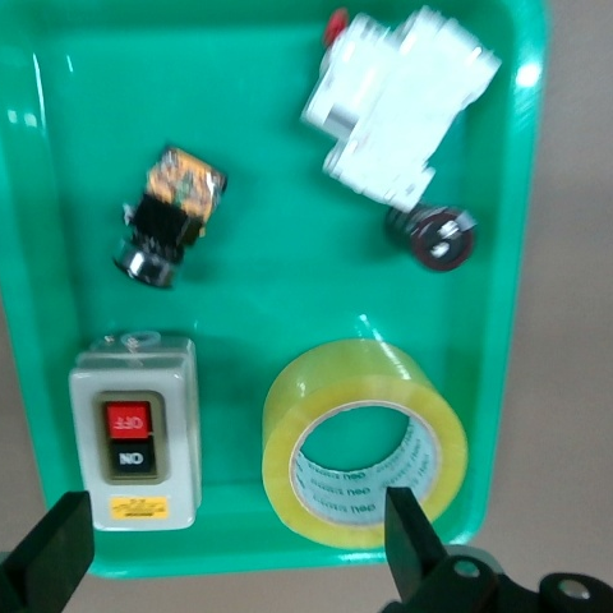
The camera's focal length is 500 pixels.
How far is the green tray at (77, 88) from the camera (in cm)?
25.2
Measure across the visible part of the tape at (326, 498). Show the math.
Real span ≈ 10.1 cm
Edge pixels: (266, 488), (442, 398)
Span in pixels = √((442 − 266)² + (488 − 398)²) = 198 px
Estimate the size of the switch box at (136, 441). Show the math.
Real span ≈ 10.3 cm
Edge pixels: (130, 334), (141, 529)
Span in pixels = √((141 − 130)² + (529 − 334)²) = 195 px
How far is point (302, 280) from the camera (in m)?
0.27
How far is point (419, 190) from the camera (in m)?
0.23
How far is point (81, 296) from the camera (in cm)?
26.8
